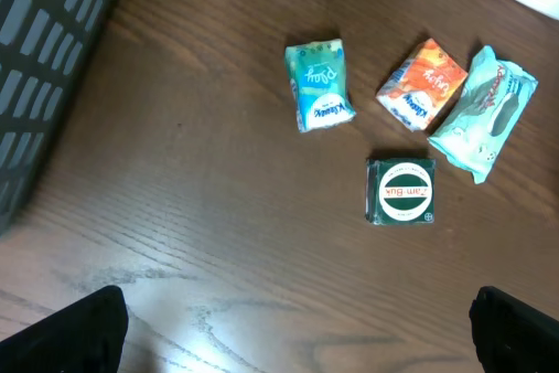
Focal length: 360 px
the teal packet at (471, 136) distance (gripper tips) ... 30.7 cm
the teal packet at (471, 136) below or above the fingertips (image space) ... above
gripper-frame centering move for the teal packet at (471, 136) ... right: 16.7 cm, down: 3.9 cm
